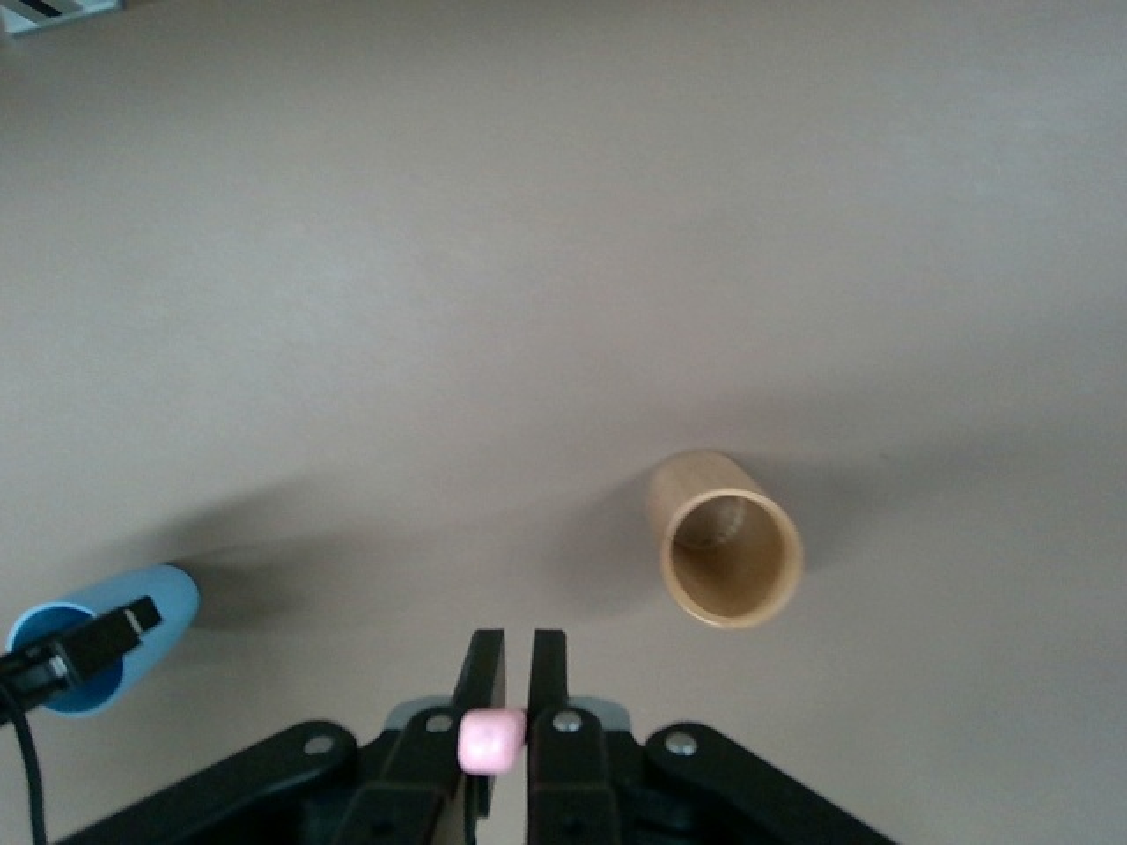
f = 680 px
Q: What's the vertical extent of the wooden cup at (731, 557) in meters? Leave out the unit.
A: 0.129
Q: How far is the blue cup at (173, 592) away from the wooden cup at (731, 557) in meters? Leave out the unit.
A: 0.409
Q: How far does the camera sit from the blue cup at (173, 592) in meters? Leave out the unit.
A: 0.503
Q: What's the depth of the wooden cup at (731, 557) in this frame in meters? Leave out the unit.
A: 0.470
